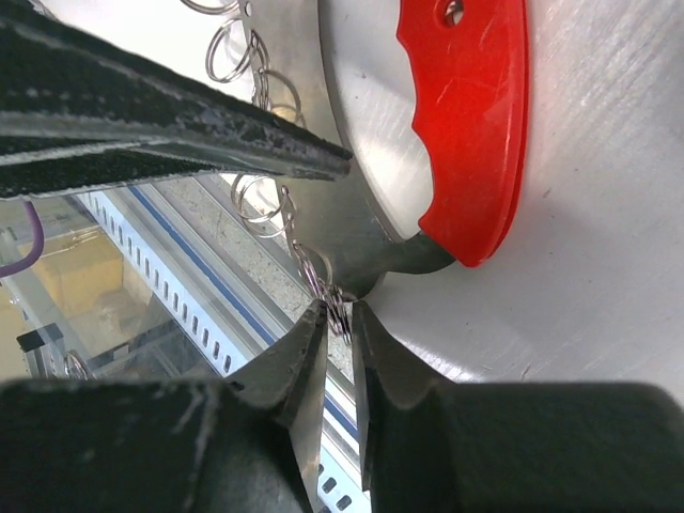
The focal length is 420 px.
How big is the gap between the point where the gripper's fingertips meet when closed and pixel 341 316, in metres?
0.01

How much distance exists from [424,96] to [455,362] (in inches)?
3.17

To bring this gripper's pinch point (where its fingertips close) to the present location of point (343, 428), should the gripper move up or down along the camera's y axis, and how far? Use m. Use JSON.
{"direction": "down", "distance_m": 0.059}

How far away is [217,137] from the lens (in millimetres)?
64

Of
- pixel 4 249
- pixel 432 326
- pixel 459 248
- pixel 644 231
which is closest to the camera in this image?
pixel 644 231

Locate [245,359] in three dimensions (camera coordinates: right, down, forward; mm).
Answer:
(-53, 54, 225)

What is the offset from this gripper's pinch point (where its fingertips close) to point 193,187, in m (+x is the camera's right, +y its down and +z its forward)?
(-0.072, -0.053, 0.055)

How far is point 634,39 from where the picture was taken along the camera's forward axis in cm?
8.0

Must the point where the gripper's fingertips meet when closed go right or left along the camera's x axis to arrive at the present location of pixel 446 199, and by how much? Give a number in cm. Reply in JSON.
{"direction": "right", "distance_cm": 2.8}

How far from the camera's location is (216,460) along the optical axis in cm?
3.3

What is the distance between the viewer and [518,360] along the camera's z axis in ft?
0.39

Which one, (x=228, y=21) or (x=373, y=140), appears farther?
(x=228, y=21)

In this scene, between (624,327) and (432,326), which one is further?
(432,326)

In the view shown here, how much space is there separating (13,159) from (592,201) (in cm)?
11.4

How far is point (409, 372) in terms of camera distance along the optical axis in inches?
3.27

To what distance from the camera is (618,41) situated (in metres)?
0.08

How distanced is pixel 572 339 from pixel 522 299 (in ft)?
0.05

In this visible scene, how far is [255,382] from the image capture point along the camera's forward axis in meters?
0.08

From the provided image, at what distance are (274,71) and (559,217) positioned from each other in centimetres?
10.1

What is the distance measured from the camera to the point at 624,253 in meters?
0.09

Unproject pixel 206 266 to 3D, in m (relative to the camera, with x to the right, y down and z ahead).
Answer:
(-0.073, 0.004, 0.221)

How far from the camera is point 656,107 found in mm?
81

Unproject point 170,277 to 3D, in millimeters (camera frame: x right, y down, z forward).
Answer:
(-105, 11, 251)

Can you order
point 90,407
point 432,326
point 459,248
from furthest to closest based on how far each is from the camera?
point 432,326, point 459,248, point 90,407

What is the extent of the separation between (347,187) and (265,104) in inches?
1.74

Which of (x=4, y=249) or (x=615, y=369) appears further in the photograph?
(x=4, y=249)

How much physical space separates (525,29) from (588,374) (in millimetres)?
84
